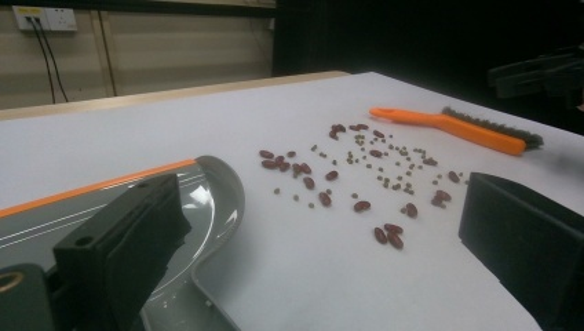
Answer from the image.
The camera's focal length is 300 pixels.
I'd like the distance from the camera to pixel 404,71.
about 102.9 centimeters

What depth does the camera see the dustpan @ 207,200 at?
about 24.6 centimeters

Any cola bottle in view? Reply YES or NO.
NO

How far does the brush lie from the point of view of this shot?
about 42.8 centimeters

